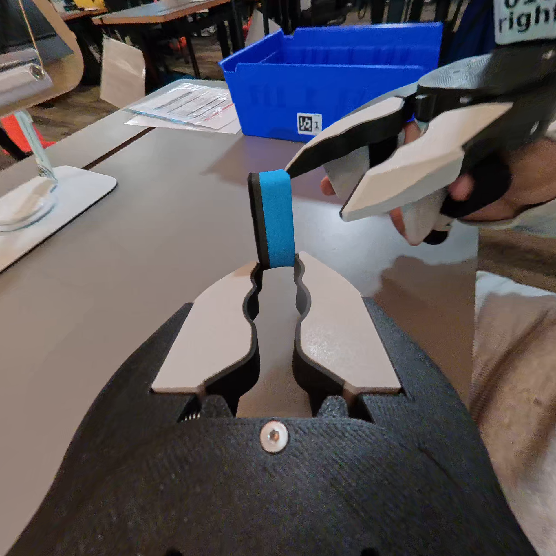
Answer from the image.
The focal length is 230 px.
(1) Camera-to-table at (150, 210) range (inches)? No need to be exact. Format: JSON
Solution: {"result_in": 13}
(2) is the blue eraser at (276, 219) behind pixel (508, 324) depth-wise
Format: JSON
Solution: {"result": false}
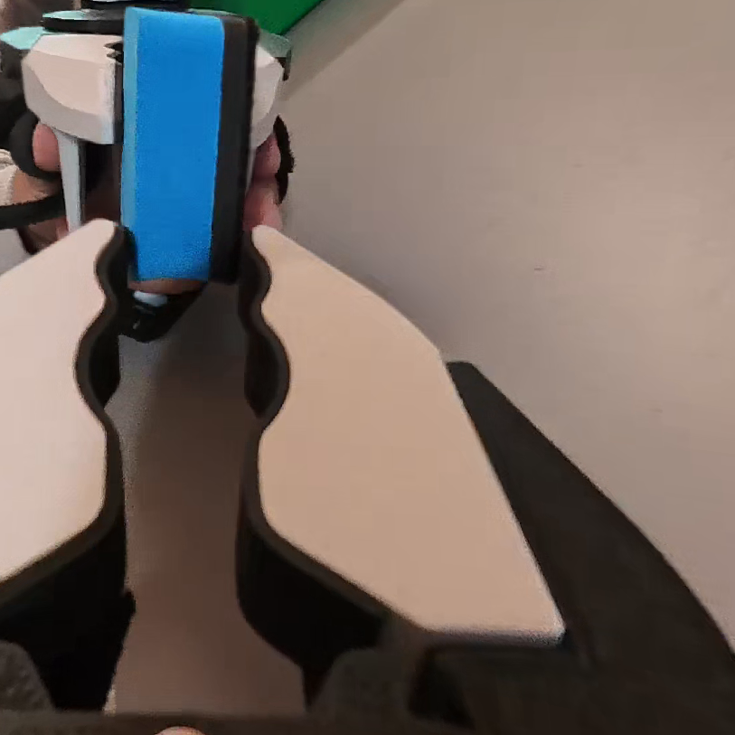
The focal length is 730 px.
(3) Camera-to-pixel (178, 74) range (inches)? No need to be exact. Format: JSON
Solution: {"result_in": 4}
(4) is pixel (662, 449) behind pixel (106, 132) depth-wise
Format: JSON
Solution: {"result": true}
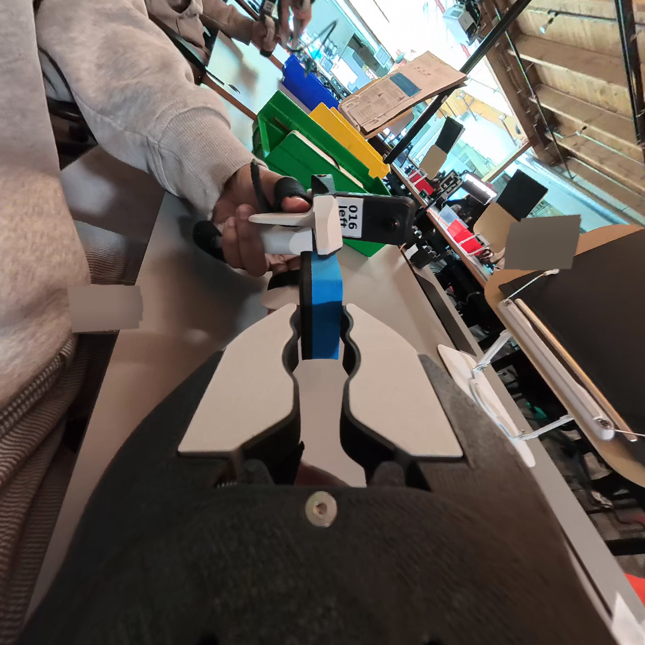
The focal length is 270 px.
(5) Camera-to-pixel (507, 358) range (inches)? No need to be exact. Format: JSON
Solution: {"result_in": 75}
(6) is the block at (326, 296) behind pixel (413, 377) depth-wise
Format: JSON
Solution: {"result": true}
